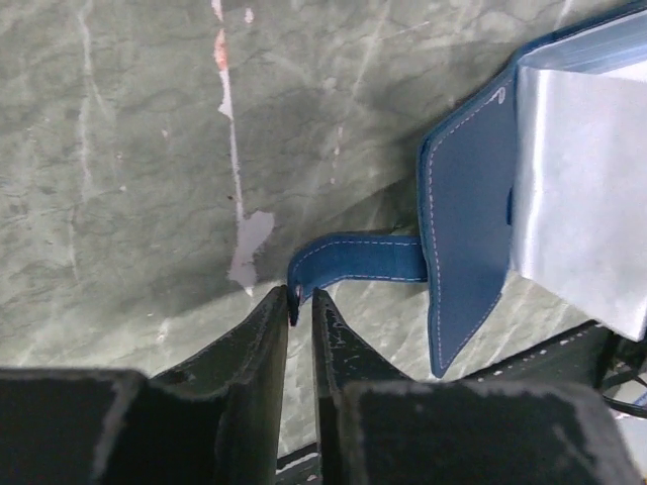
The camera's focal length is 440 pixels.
Question: What is the direct line distance between the blue strap seen at (365, 258) and pixel (328, 68)? Use a full sentence.
Answer: distance from the blue strap seen at (365, 258) to pixel (328, 68) is roughly 68 millimetres

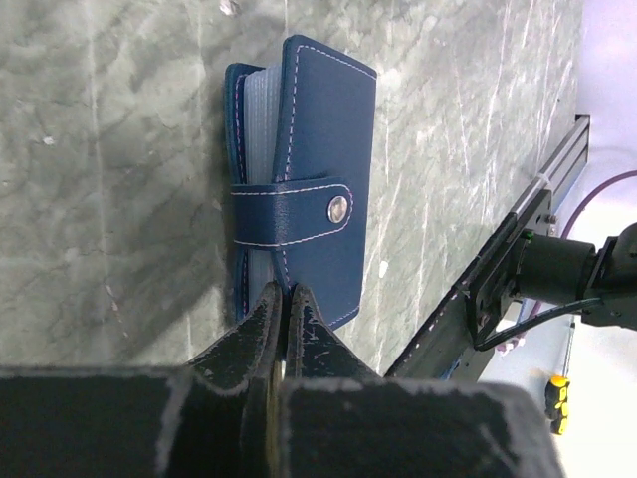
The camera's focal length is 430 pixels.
Question: What is the direct line distance between pixel (532, 104) and the silver snap stud seen at (338, 208)? Use a full sentence.
Answer: distance from pixel (532, 104) to the silver snap stud seen at (338, 208) is roughly 338 millimetres

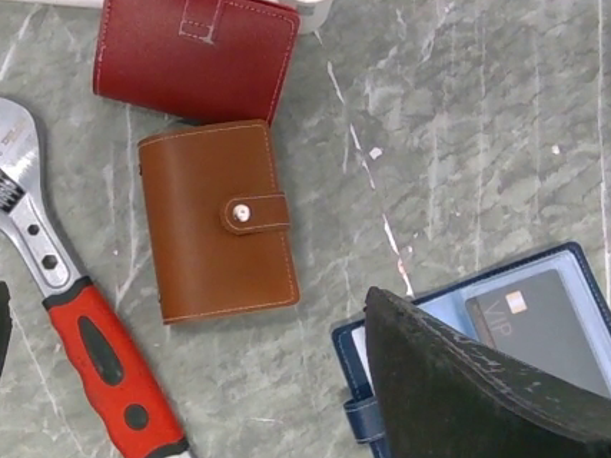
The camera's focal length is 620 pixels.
Question: What is the direct line distance between the wrench seen at (99, 358) and the grey card seen at (543, 322)? Use a full sentence.
Answer: distance from the wrench seen at (99, 358) to the grey card seen at (543, 322) is roughly 244 millimetres

